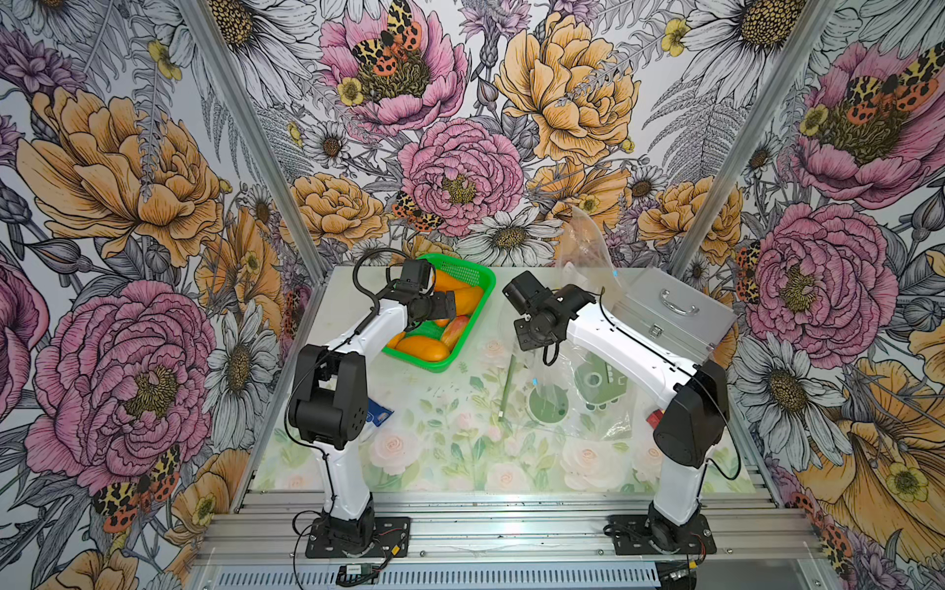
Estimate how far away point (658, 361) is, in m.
0.510
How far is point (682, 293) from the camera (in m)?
0.973
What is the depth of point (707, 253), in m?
1.121
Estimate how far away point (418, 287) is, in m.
0.765
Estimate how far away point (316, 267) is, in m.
1.232
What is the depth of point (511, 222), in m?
1.131
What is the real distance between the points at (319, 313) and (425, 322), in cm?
46.5
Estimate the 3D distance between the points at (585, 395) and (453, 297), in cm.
41.5
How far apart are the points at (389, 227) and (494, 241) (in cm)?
32.9
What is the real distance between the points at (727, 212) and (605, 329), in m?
0.736
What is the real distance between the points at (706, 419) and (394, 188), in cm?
90.4
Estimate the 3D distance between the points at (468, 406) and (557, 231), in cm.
59.2
